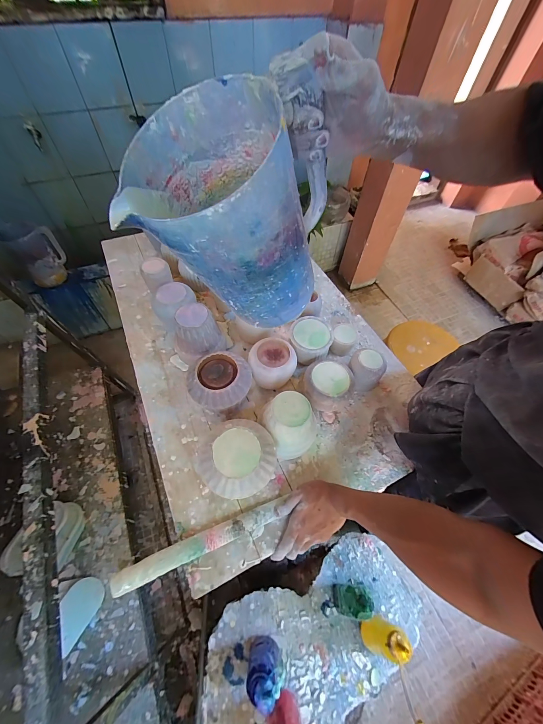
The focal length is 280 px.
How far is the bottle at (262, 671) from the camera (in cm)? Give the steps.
Edges: (267, 635), (264, 716)
True size ≈ 16.7 cm
Size in the image = √((267 − 264)² + (716 − 635)²) = 81 px
Distance = focal length × true size ÷ size in the image = 280 × 16.7 ÷ 81 = 57.7 cm
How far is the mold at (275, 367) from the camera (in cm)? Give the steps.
Edges: (272, 337), (272, 390)
True size ≈ 11.9 cm
Size in the image = 390 − 337 = 53 px
Distance = focal length × true size ÷ size in the image = 280 × 11.9 ÷ 53 = 62.9 cm
